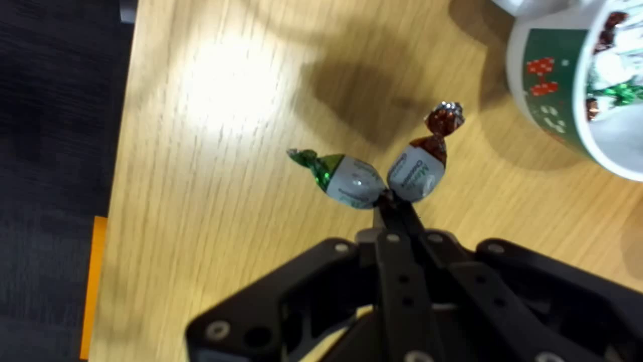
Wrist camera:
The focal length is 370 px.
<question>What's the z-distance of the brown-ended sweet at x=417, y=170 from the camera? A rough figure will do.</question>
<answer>Somewhere near 16 cm.</answer>
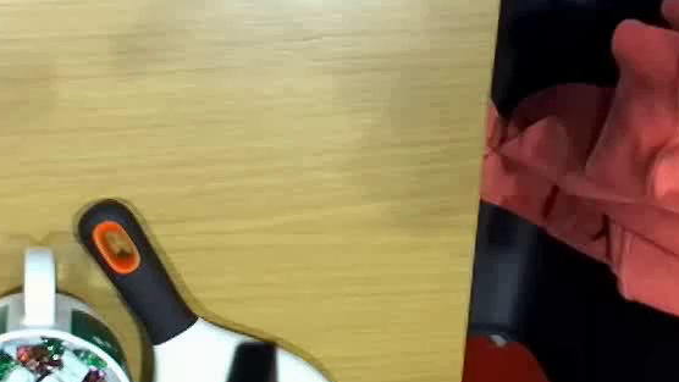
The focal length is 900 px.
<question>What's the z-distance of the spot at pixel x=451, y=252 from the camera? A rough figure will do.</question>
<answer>Somewhere near 70 cm.</answer>
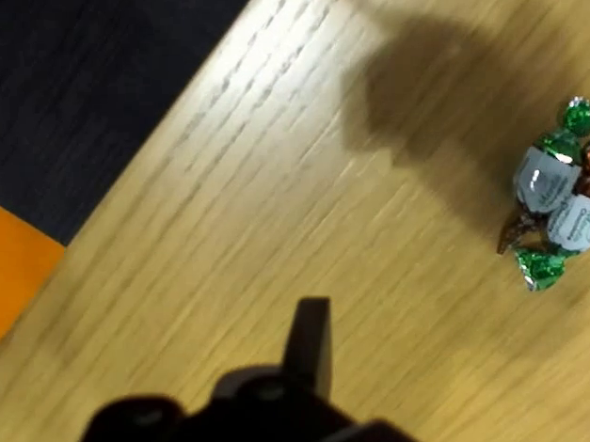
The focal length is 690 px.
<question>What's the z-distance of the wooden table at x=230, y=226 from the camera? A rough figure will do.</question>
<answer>Somewhere near 28 cm.</answer>
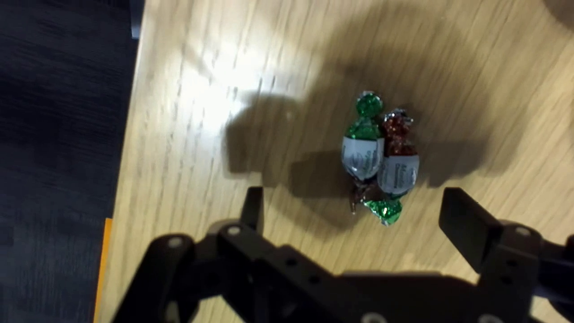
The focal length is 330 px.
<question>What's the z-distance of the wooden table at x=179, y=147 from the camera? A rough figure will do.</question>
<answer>Somewhere near 17 cm.</answer>
